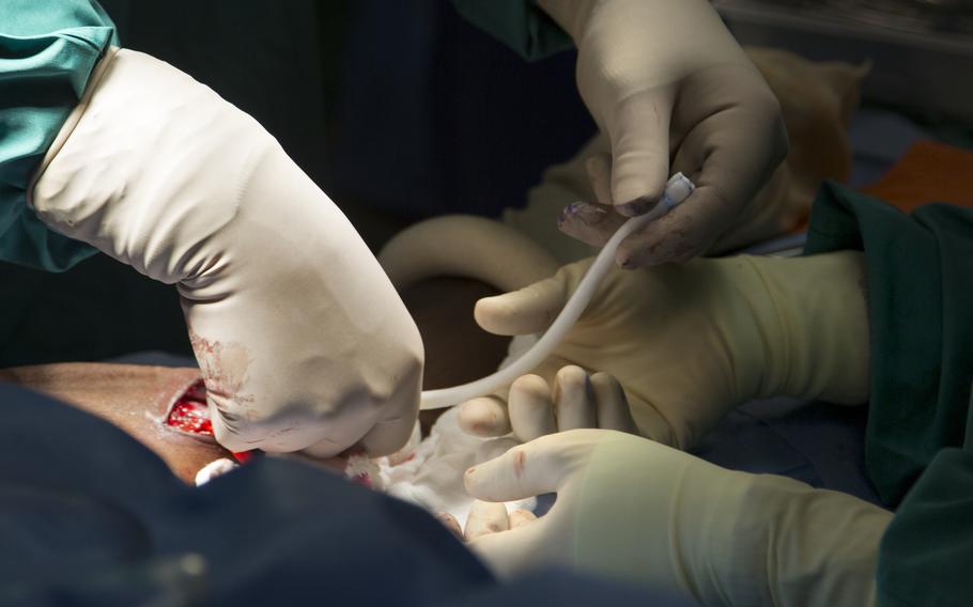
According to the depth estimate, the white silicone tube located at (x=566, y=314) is 0.713 metres from the camera.
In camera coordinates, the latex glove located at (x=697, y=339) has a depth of 0.763 metres.
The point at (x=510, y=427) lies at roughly 0.723 metres from the camera.
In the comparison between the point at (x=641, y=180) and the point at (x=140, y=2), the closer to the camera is the point at (x=641, y=180).
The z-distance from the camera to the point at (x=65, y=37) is 0.645 metres.
